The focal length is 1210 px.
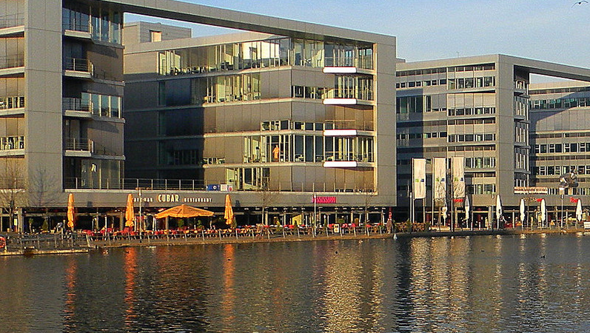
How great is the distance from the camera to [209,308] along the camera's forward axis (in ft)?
169

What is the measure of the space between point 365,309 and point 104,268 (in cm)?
2980

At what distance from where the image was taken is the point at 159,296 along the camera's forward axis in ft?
189

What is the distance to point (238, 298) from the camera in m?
56.2

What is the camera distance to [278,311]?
50.7m

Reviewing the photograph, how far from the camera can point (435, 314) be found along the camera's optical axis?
49.4m

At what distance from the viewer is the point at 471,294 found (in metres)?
58.9

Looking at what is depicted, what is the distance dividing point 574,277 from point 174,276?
76.8ft

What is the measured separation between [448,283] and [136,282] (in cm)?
1683

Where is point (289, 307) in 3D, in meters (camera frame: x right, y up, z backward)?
(-0.19, -6.02, -52.12)

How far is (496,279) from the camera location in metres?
69.0

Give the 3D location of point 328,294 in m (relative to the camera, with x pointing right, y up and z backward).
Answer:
(1.63, -6.14, -58.55)

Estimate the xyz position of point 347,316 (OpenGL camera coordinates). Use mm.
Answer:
(2125, -6000, -48695)

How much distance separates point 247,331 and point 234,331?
0.51 meters

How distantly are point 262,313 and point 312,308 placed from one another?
8.60ft

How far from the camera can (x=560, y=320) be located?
47282 mm

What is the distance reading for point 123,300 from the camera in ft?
183
